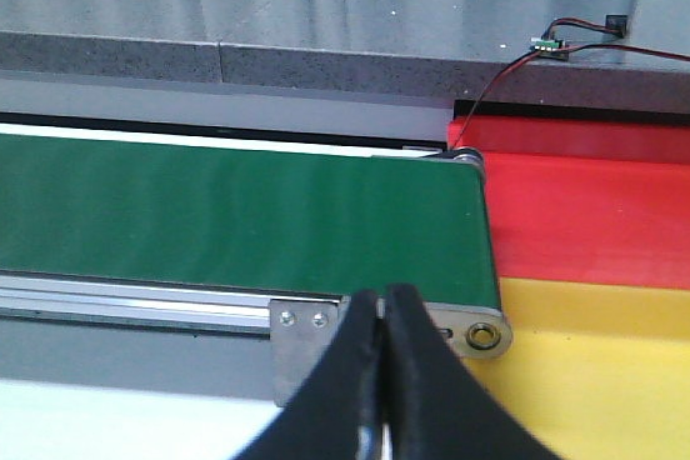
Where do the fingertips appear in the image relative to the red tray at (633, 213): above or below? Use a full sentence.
The fingertips appear below the red tray at (633, 213) in the image.
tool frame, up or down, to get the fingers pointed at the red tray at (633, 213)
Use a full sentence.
In the gripper frame, the vertical direction toward the red tray at (633, 213) is down.
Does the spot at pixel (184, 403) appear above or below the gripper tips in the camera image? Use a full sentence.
The spot at pixel (184, 403) appears below the gripper tips in the camera image.
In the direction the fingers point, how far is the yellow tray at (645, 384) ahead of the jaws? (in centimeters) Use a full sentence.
Depth-wise, along the approach, the yellow tray at (645, 384) lies in front of the fingers by 17.8 cm.
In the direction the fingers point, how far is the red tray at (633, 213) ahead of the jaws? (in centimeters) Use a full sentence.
Depth-wise, along the approach, the red tray at (633, 213) lies in front of the fingers by 36.0 cm.
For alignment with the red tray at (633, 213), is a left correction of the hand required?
No
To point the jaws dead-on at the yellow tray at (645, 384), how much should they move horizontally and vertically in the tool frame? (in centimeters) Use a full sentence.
The sideways and vertical offset from the gripper's axis to the yellow tray at (645, 384) is 14.1 cm to the right and 15.8 cm down.
